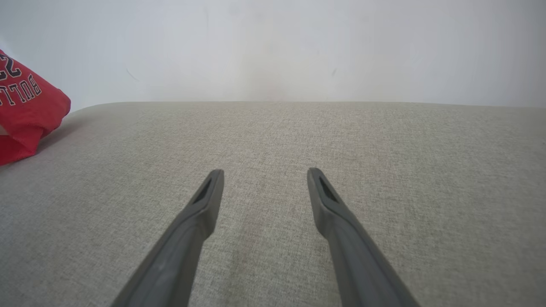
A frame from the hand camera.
[INFO] proximity winner the spot at (197, 116) vs the pale wall at (273, 46): the spot at (197, 116)
[INFO] estimated depth of the spot at (492, 219): 10.6 cm
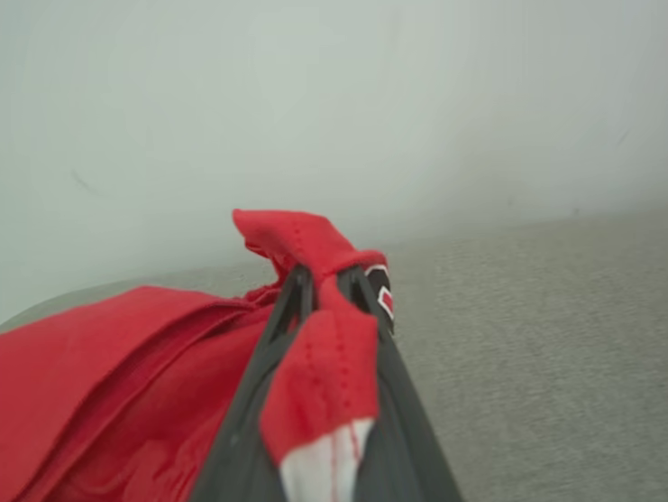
[INFO] proximity winner the spot at (193, 199) vs the spot at (617, 356): the spot at (617, 356)
[INFO] estimated depth of the spot at (279, 158): 40.2 cm
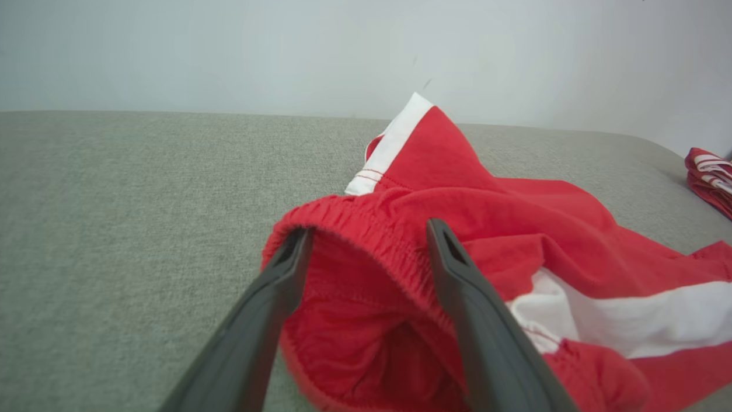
[INFO] proximity winner the spot at (107, 101) vs the spot at (256, 177): the spot at (256, 177)
[INFO] estimated depth of the spot at (325, 27): 37.1 cm
